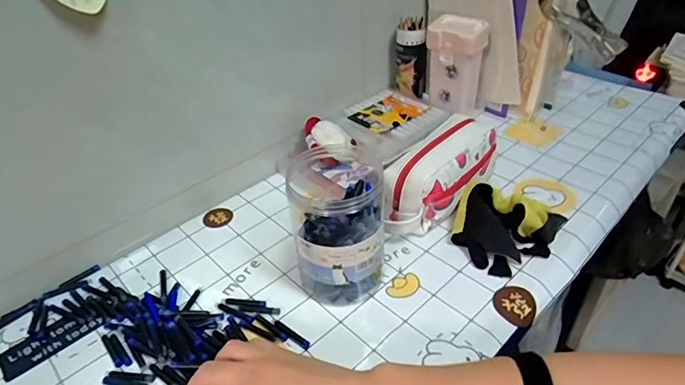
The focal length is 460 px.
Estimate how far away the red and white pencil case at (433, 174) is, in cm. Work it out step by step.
Endpoints: (384, 218), (495, 129)
Physical size ≈ 18.9 cm
Size in the image = √((495 - 384)² + (218 - 129)²) = 142 px
Distance = focal length × physical size / size in the image = 460 × 18.9 / 142 = 61.2 cm
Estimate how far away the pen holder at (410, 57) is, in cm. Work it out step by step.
Endpoints: (410, 16), (410, 96)
Physical size ≈ 13.3 cm
Size in the image = 96 - 16 = 80 px
Distance = focal length × physical size / size in the image = 460 × 13.3 / 80 = 76.5 cm
